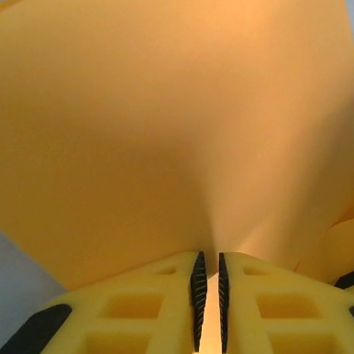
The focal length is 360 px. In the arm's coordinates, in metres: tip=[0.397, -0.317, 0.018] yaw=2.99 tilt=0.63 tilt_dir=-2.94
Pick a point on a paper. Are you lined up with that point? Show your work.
Paper: pixel (158, 106)
Going straight down, the gripper lands at: (209, 267)
Error right in the picture ≈ -0.014 m
Error up in the picture ≈ 0.043 m
Picture right, in the arm's axes = (cos(yaw), sin(yaw)) = (cos(2.99), sin(2.99)) = (-0.989, 0.151)
Picture up, in the arm's axes = (-sin(yaw), cos(yaw)) = (-0.151, -0.989)
Move = error right × picture right + error up × picture up = -0.014 × (-0.989, 0.151) + 0.043 × (-0.151, -0.989) = (0.007, -0.045) m
New position = tip + move = (0.397, -0.317) + (0.007, -0.045) = (0.404, -0.362) m
Length of the move = √(0.007² + (-0.045)²) = 0.046 m
Lined up (within 0.02 m)? 0.046 ≥ 0.02, so no
